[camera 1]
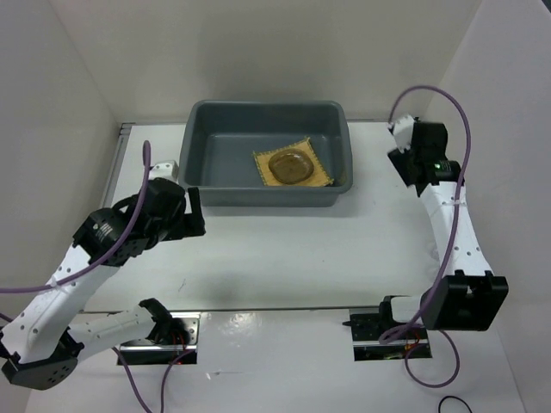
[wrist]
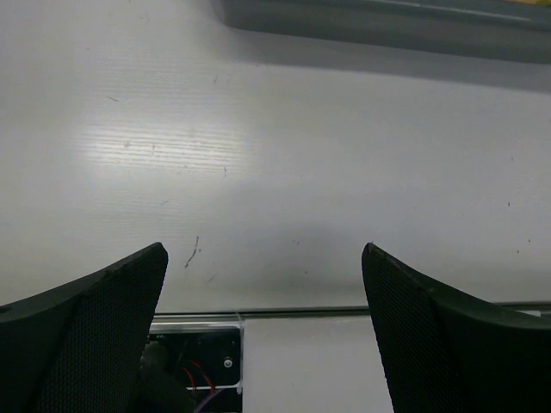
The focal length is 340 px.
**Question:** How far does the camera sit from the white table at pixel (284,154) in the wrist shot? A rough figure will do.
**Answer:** 40 cm

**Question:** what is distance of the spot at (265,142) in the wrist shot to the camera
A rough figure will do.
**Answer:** 40 cm

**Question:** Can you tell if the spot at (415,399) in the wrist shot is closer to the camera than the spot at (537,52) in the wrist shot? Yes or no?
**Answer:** yes

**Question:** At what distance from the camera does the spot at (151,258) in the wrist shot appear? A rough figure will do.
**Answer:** 13 cm

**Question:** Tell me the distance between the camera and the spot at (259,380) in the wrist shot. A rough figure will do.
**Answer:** 42 cm

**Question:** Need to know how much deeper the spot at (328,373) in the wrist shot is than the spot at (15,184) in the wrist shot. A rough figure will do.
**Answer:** 6 cm

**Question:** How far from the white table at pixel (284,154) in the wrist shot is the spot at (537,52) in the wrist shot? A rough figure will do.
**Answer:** 34 cm

